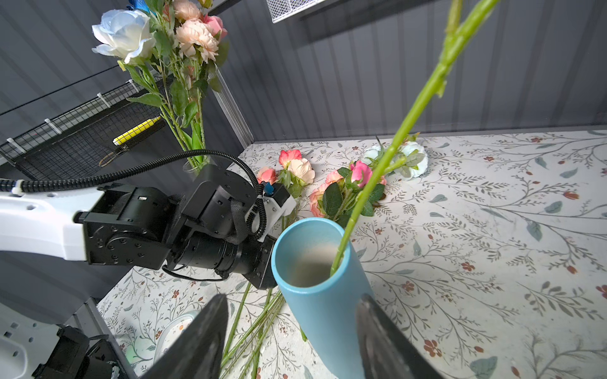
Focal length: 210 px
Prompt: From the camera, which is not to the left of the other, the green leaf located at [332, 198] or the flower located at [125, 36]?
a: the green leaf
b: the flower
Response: a

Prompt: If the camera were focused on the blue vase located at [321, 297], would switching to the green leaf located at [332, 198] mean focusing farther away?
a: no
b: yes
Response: b

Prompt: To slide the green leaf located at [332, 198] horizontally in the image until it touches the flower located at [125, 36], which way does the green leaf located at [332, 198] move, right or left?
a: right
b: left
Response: b

